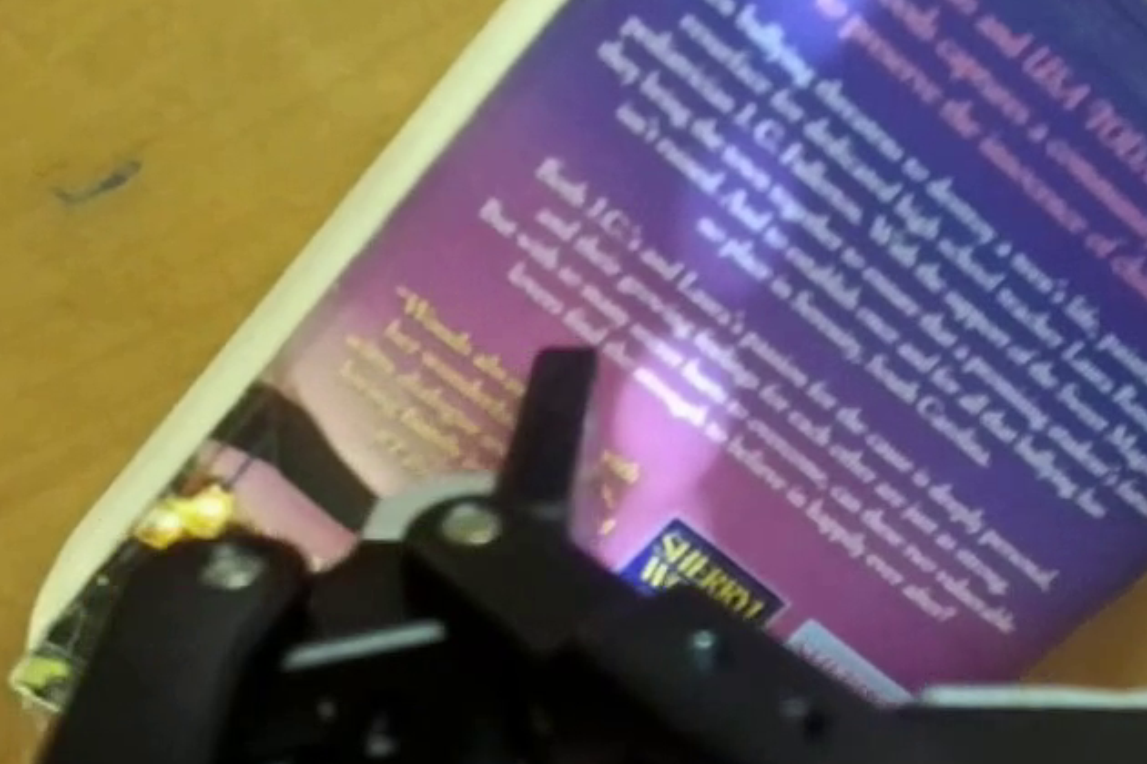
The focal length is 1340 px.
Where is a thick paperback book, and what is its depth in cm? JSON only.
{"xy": [872, 197], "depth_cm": 15.3}
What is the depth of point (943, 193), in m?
0.152
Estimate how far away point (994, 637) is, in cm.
17.4
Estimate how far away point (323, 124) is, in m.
0.190
